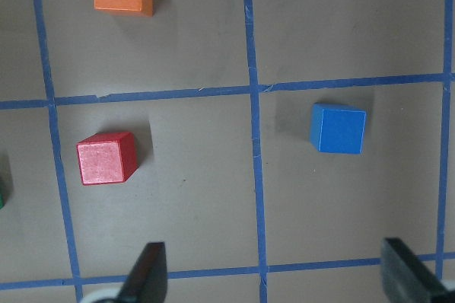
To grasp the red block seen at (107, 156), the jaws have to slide left.
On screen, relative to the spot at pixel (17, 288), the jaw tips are higher.
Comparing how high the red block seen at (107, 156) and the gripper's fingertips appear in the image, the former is higher.
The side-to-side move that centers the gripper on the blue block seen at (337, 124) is 0.088 m right.
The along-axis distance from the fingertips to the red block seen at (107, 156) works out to 0.226 m.
